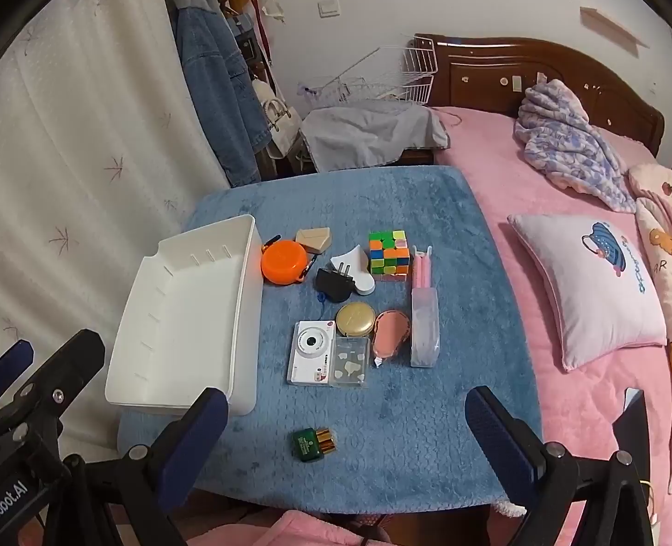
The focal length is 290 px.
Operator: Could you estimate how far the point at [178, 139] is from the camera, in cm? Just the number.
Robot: 59
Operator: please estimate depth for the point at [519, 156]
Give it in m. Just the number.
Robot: 0.84
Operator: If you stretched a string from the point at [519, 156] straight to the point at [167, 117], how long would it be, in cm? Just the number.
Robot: 112
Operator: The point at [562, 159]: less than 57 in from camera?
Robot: yes
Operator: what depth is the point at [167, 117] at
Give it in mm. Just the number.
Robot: 538
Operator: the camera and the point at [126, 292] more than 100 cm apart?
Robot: no
